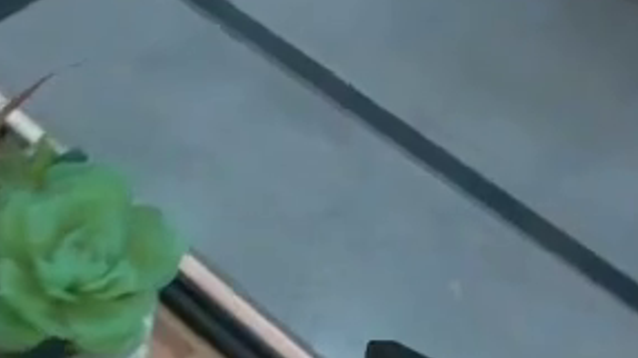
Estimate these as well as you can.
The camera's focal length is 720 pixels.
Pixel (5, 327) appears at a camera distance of 280 mm.
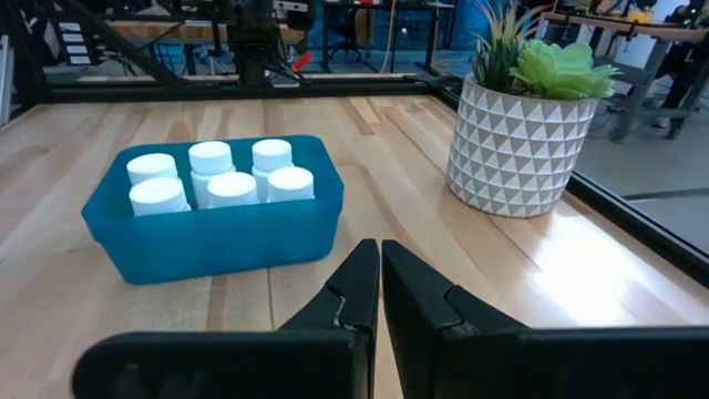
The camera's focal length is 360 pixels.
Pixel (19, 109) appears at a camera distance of 583 mm.
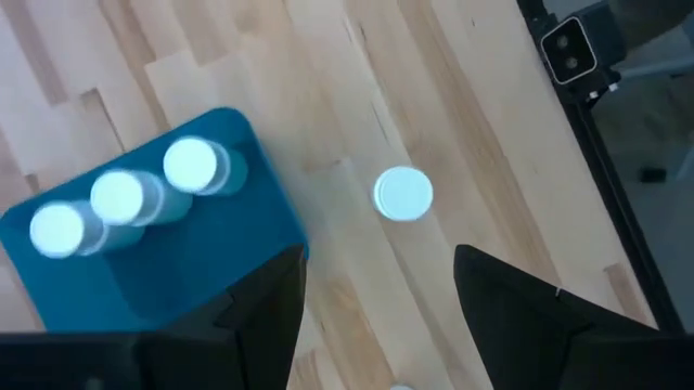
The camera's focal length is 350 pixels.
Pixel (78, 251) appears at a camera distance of 235 mm.
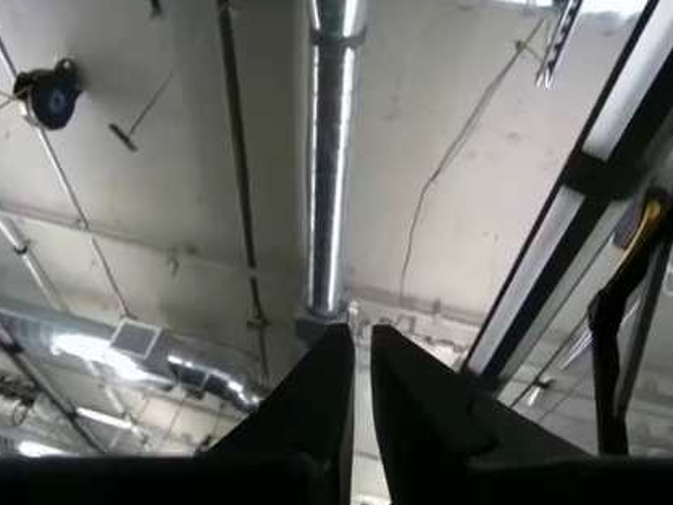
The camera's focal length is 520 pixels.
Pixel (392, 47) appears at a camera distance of 2171 mm.
